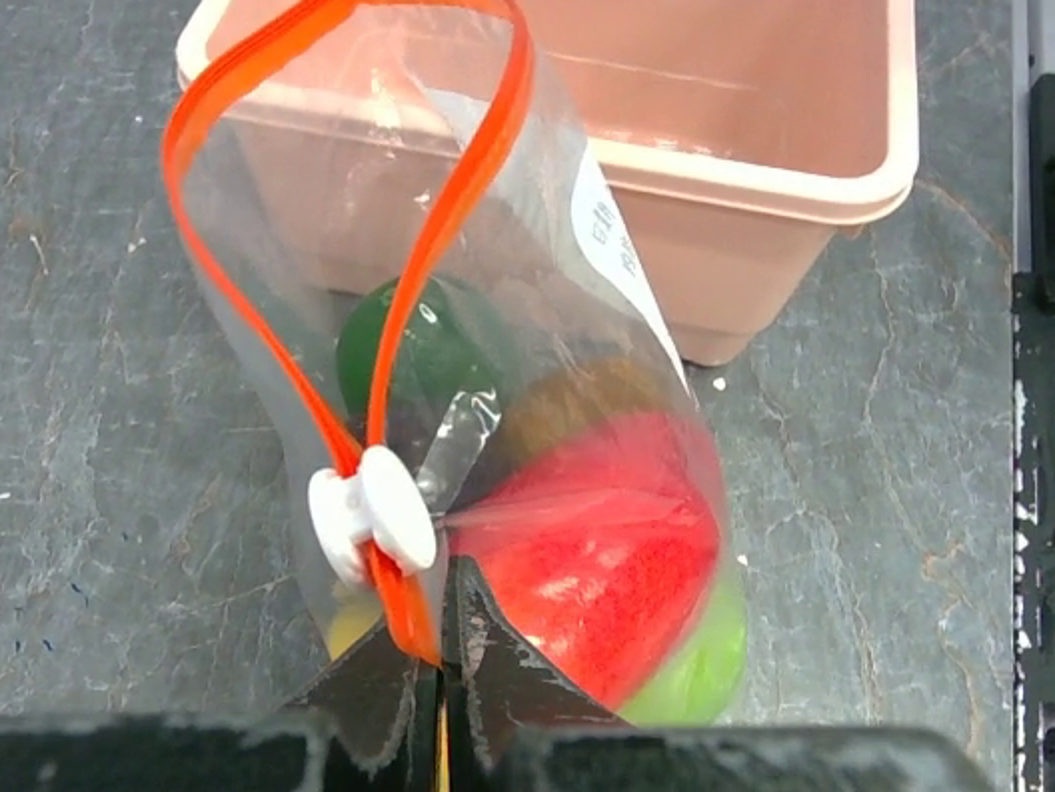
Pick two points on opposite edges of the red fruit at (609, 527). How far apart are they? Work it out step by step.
Physical size ~ 5.6 cm
Edge pixels: (551, 453), (688, 628)
Apparent size = sqrt((688 - 551)**2 + (628 - 453)**2) = 222 px
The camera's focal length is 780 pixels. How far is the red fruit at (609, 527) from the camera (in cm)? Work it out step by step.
Depth = focal length * physical size / apparent size = 780 * 5.6 / 222 = 19.7 cm
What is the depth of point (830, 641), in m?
0.349
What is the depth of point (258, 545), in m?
0.369
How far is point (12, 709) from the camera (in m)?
0.334
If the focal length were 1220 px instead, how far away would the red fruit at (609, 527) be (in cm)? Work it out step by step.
Depth = focal length * physical size / apparent size = 1220 * 5.6 / 222 = 30.8 cm
